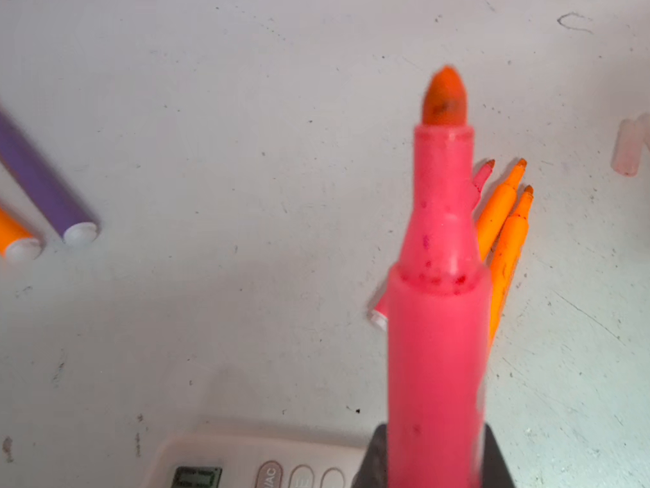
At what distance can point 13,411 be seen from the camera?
0.254 m

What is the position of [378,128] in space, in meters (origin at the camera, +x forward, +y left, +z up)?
(0.284, -0.037, 0.073)

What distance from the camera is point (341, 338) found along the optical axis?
0.248 metres

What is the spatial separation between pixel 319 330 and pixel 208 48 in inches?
7.61

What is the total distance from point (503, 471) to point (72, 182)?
286 mm

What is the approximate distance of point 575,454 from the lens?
8.61 inches

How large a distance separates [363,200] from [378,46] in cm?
11.3

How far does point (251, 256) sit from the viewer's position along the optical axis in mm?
266

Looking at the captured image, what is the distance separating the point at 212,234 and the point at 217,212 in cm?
1.3

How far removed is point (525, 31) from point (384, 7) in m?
0.111

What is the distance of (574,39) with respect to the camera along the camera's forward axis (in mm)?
293

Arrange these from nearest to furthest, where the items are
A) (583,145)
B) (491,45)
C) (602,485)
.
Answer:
(602,485), (583,145), (491,45)

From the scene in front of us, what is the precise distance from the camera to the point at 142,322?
26.1cm

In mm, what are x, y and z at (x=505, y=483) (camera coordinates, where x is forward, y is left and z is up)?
(66, -29, -35)

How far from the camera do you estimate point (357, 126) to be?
285 mm

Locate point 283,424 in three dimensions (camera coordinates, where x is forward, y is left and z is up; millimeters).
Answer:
(240, 18, -86)

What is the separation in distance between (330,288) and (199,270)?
7.3 cm

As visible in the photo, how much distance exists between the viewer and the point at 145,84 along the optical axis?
11.97 inches

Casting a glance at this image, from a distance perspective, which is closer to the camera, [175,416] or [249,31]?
[175,416]

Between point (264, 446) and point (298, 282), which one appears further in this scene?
point (298, 282)

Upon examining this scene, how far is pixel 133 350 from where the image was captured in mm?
258

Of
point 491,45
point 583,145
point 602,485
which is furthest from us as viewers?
point 491,45

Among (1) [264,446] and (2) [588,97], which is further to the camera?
(2) [588,97]
